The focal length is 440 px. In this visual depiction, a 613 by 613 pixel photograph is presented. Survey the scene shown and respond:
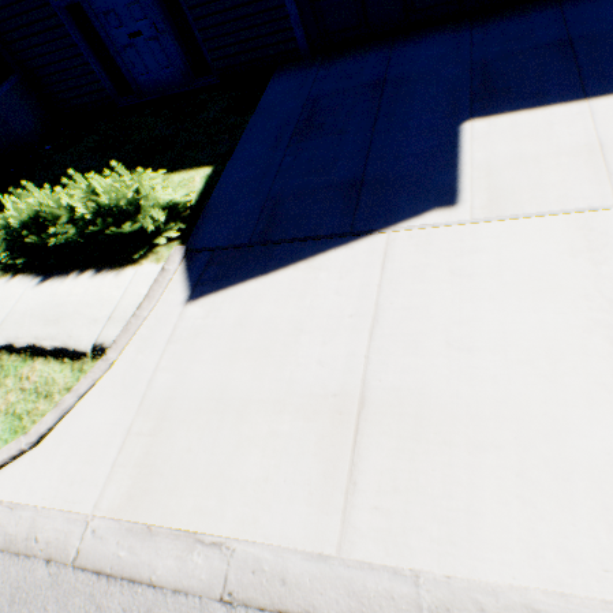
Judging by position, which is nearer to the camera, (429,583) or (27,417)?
(429,583)

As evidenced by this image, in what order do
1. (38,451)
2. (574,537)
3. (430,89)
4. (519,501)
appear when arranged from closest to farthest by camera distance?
1. (574,537)
2. (519,501)
3. (38,451)
4. (430,89)

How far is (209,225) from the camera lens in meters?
5.84

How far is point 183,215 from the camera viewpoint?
20.5 ft

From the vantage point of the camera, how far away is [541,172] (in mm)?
4476

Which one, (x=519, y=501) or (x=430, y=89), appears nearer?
(x=519, y=501)

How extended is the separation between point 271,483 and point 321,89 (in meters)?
6.41

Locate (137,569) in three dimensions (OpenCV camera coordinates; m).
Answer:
(-1.23, 1.93, 3.09)

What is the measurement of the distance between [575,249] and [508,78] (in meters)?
3.27

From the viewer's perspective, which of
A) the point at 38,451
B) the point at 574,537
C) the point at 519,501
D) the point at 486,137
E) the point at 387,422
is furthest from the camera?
the point at 486,137

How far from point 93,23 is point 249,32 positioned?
117 inches

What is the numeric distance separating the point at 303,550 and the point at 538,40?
23.2 ft

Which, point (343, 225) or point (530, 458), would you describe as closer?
point (530, 458)

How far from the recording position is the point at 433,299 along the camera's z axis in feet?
12.5

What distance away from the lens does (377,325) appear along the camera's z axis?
3798 millimetres

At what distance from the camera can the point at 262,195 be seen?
590 centimetres

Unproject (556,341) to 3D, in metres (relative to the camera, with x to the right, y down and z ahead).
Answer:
(1.87, 0.27, 3.13)

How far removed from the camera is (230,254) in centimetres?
529

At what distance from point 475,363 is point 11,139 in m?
10.7

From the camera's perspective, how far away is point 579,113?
4895mm

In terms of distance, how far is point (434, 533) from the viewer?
258 cm

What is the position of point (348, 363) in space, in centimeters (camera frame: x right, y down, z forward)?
(36, 50, 361)

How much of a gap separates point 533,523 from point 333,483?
51.2 inches
